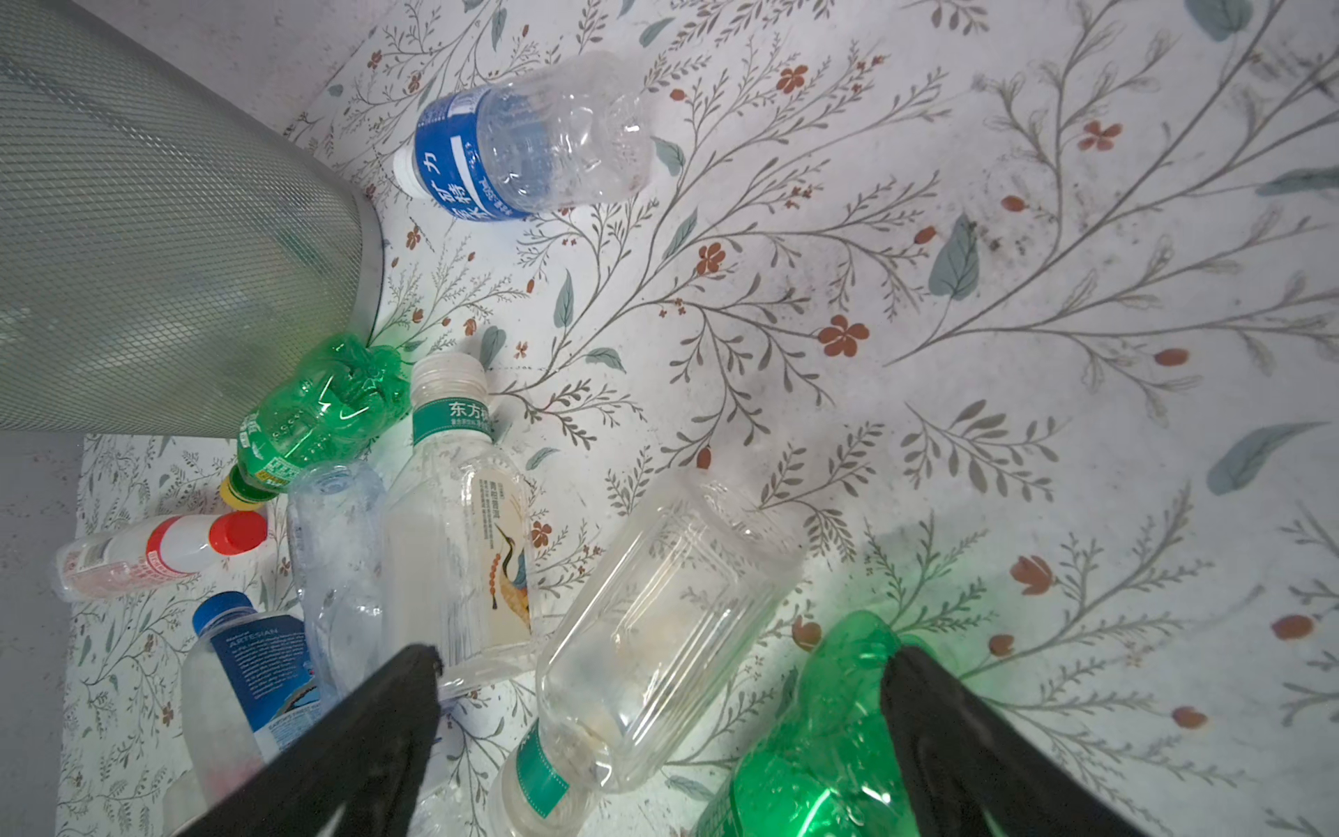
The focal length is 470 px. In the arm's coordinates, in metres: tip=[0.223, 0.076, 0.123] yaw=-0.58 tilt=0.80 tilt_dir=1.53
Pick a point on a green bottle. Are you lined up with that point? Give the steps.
Green bottle: at (341, 399)
Going straight down, the gripper lands at: (797, 594)
Error right in the image ≈ -0.263 m
Error up in the image ≈ 0.093 m
Image right, in the arm's axes = (cos(yaw), sin(yaw)) = (cos(-0.58), sin(-0.58)) = (0.836, -0.548)
Image up, in the arm's axes = (-sin(yaw), cos(yaw)) = (0.548, 0.836)
Move = error right × image right + error up × image up = -0.263 × (0.836, -0.548) + 0.093 × (0.548, 0.836) = (-0.169, 0.222) m
New position = tip + move = (0.223, 0.076) + (-0.169, 0.222) = (0.054, 0.298) m
Length of the move = √((-0.169)² + 0.222²) = 0.279 m
Lined up (within 0.02 m)? 0.279 ≥ 0.02, so no
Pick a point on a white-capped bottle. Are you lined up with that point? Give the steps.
White-capped bottle: at (457, 538)
Going straight down, the gripper lands at: (797, 594)
Error right in the image ≈ -0.144 m
Error up in the image ≈ 0.019 m
Image right, in the arm's axes = (cos(yaw), sin(yaw)) = (cos(-0.58), sin(-0.58)) = (0.836, -0.548)
Image up, in the arm's axes = (-sin(yaw), cos(yaw)) = (0.548, 0.836)
Move = error right × image right + error up × image up = -0.144 × (0.836, -0.548) + 0.019 × (0.548, 0.836) = (-0.110, 0.095) m
New position = tip + move = (0.223, 0.076) + (-0.110, 0.095) = (0.113, 0.171) m
Length of the move = √((-0.110)² + 0.095²) = 0.145 m
Lined up (within 0.02 m)? 0.145 ≥ 0.02, so no
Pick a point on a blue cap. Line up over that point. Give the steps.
Blue cap: at (230, 600)
Going straight down, the gripper lands at: (797, 594)
Error right in the image ≈ -0.376 m
Error up in the image ≈ -0.028 m
Image right, in the arm's axes = (cos(yaw), sin(yaw)) = (cos(-0.58), sin(-0.58)) = (0.836, -0.548)
Image up, in the arm's axes = (-sin(yaw), cos(yaw)) = (0.548, 0.836)
Move = error right × image right + error up × image up = -0.376 × (0.836, -0.548) + (-0.028) × (0.548, 0.836) = (-0.330, 0.183) m
New position = tip + move = (0.223, 0.076) + (-0.330, 0.183) = (-0.107, 0.259) m
Length of the move = √((-0.330)² + 0.183²) = 0.377 m
Already lined up (within 0.02 m)? 0.377 ≥ 0.02, so no
